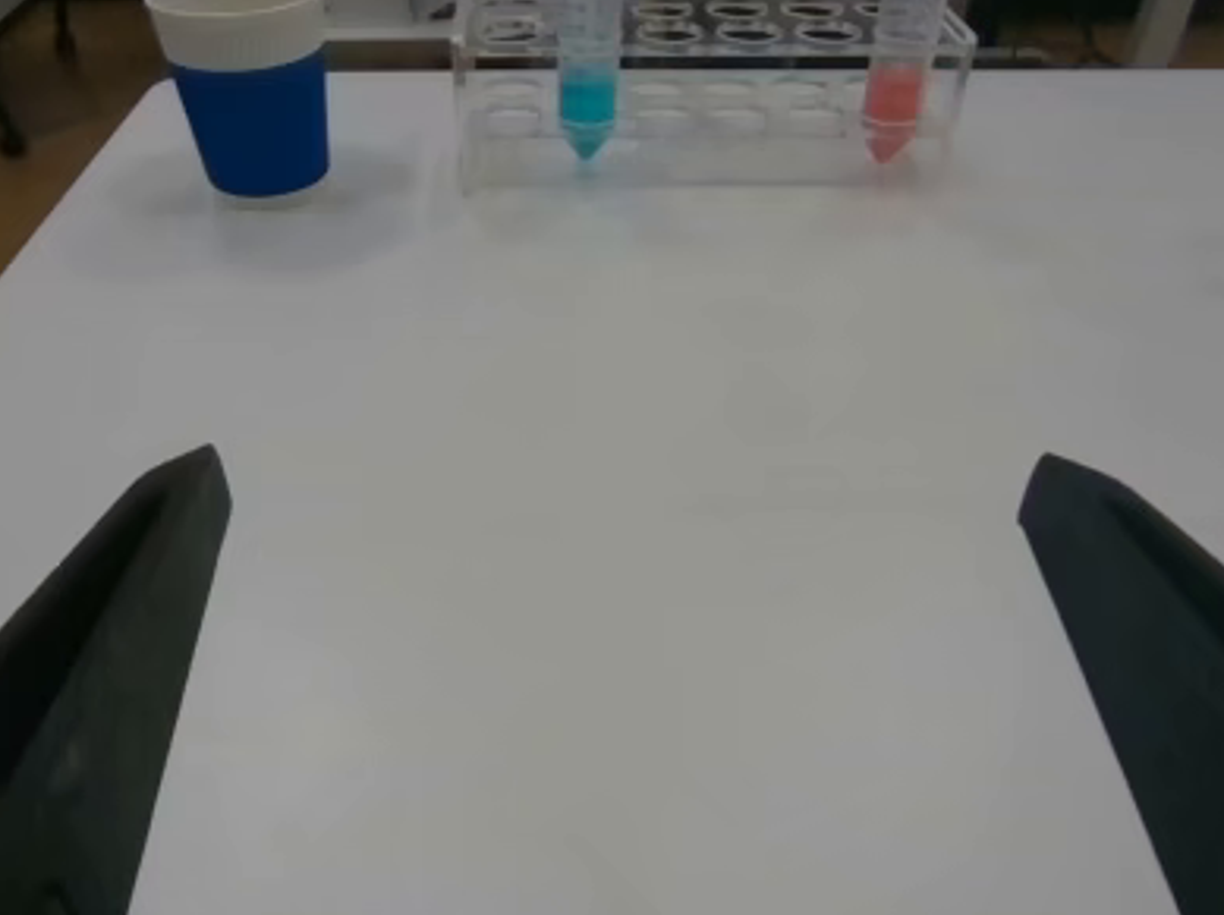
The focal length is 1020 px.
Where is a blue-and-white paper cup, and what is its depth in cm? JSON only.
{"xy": [265, 124], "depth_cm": 46.0}
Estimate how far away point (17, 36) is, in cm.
285.3
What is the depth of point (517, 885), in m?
0.241
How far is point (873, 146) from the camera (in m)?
0.499
